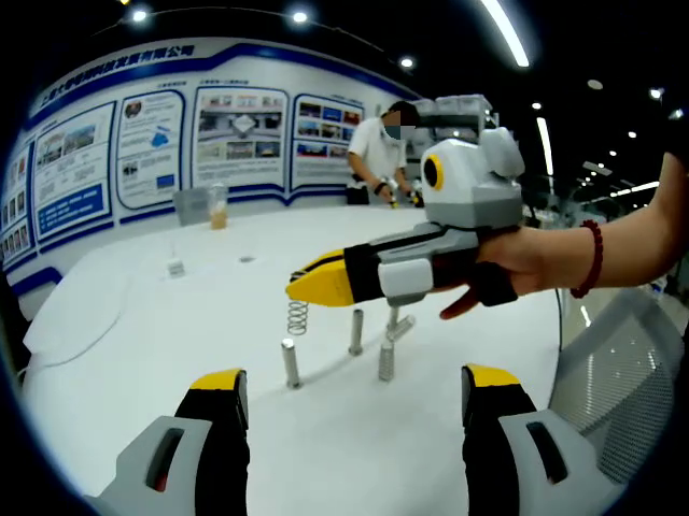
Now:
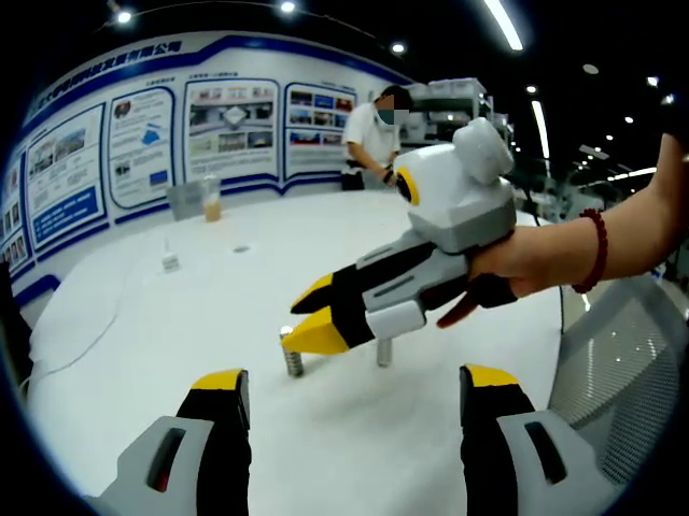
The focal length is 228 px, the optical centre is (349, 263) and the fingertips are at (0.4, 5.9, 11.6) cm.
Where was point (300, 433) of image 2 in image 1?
[299, 440]
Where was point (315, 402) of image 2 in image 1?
[316, 410]
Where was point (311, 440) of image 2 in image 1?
[310, 446]
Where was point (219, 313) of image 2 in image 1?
[222, 321]
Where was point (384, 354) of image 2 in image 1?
[386, 368]
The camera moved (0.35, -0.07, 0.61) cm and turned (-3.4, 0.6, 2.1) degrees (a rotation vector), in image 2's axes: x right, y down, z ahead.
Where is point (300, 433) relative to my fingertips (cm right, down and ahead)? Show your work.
In image 1: (299, 440)
Lens distortion: too large to triangulate
Estimated depth ≈ 14.3 cm
Right of the camera ≈ -3.9 cm
Down from the camera ≈ 13.8 cm
From the fingertips = (right, down, depth) − fingertips = (-3.9, 13.8, 14.3) − (0.4, 5.9, 11.6) = (-4.3, 7.9, 2.7) cm
Would closing now pinch that exact spot? no
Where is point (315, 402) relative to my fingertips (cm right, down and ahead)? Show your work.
In image 1: (316, 410)
Lens distortion: too large to triangulate
Estimated depth ≈ 17.3 cm
Right of the camera ≈ -3.0 cm
Down from the camera ≈ 12.3 cm
From the fingertips = (right, down, depth) − fingertips = (-3.0, 12.3, 17.3) − (0.4, 5.9, 11.6) = (-3.4, 6.4, 5.7) cm
Would closing now pinch that exact spot? no
